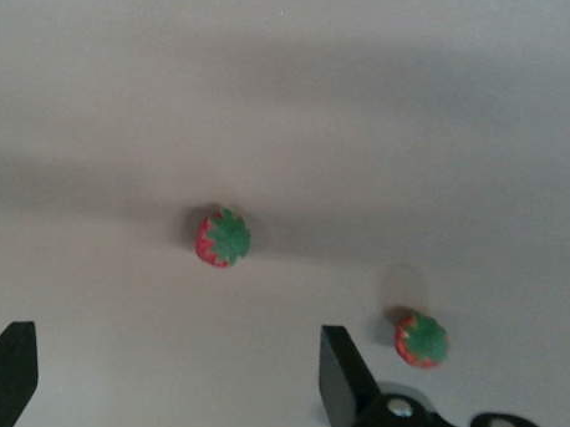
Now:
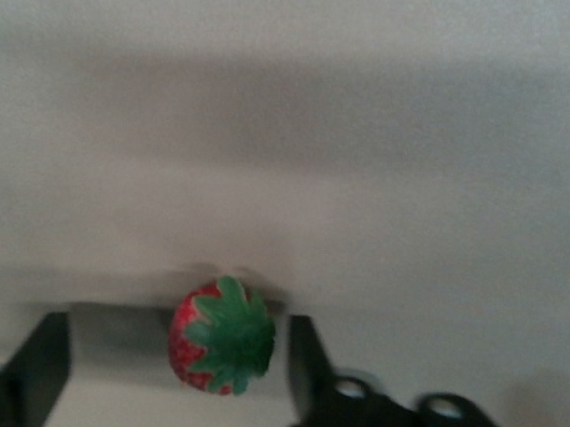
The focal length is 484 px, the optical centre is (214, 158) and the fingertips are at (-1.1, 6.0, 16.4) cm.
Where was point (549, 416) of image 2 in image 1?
[404, 287]
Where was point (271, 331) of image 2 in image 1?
[249, 237]
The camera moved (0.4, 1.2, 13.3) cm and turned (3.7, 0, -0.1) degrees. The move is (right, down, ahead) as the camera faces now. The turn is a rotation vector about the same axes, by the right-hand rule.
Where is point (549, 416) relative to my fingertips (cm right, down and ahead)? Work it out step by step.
In image 1: (404, 287)
Lens distortion: small
Corrected for the turn = (404, 287) rotated by (-3.7, 0, 0.1) degrees = (407, 321)
Shift in x = 407 - 549 = -142 px
Pixels from centre = 407 - 214 = 193 px
Depth = (focal length · move right - pixels from centre · move ahead) / shift = (484 · 0.4 - 193 · 13.3) / (-142) = (193.6 - 2566.9) / (-142) = -2373.3 / (-142) = 16.7 cm
Right of the camera ≈ 11.7 cm
Down from the camera ≈ 9.0 cm
From the fingertips = (right, down, depth) - fingertips = (11.7, 9.0, 16.7) - (-1.1, 6.0, 16.4) = (12.8, 3.0, 0.3) cm
Would the fingertips close on that exact spot? no
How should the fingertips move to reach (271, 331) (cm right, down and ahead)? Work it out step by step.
In image 1: (249, 237)
Lens distortion: small
Corrected for the turn = (249, 237) rotated by (-3.7, 0, 0.1) degrees = (249, 270)
Shift in y = 270 - 331 = -61 px
Pixels from centre = 270 - 158 = 112 px
Depth = (focal length · move down - pixels from centre · move ahead) / shift = (484 · 1.2 - 112 · 13.3) / (-61) = (580.8 - 1489.6) / (-61) = -908.8 / (-61) = 14.9 cm
Right of the camera = (x - centre x) · depth / focal length = (271 - 214) · 14.9 / 484 = 1.8 cm
Down from the camera = (y - centre y) · depth / focal length = (331 - 158) · 14.9 / 484 = 5.3 cm
From the fingertips = (right, down, depth) - fingertips = (1.8, 5.3, 14.9) - (-1.1, 6.0, 16.4) = (2.9, -0.7, -1.5) cm
Would the fingertips close on that exact spot? maybe
